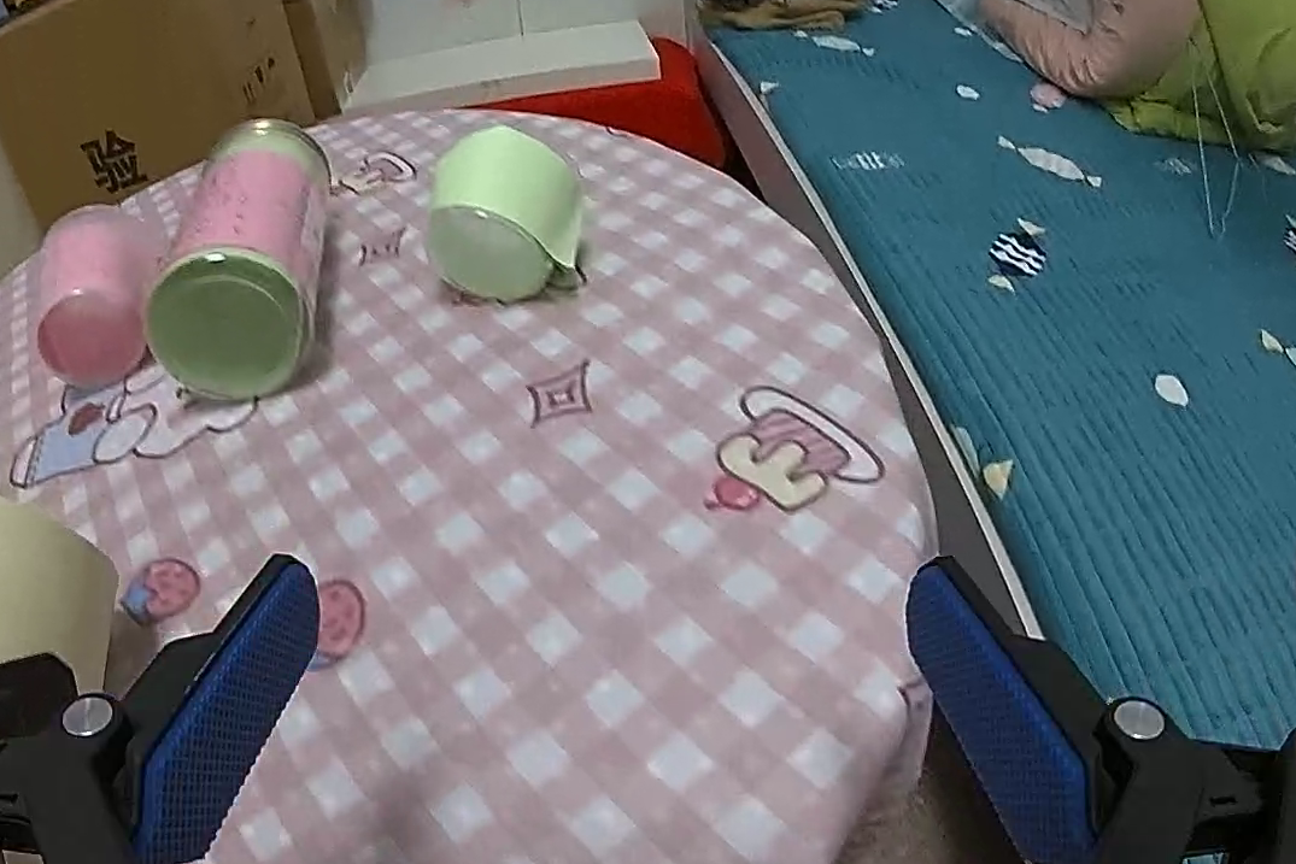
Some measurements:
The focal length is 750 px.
Q: When the pink cup at (101, 254) is dragged toward the photo's centre, which side of it trails, right or left?
A: Left.
Q: If you covered the half of the photo that does show the green lid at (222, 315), which half would stay visible, right or left?
A: Right.
Q: In the picture, is moving to the cardboard box at (115, 86) from the centre a move towards or away from the right edge?
A: Away from.
Q: If the pink cup at (101, 254) and the pale green cup at (503, 216) exchange spots in this image, where does the pale green cup at (503, 216) sit relative to the pink cup at (101, 254), right or left?
A: Left.
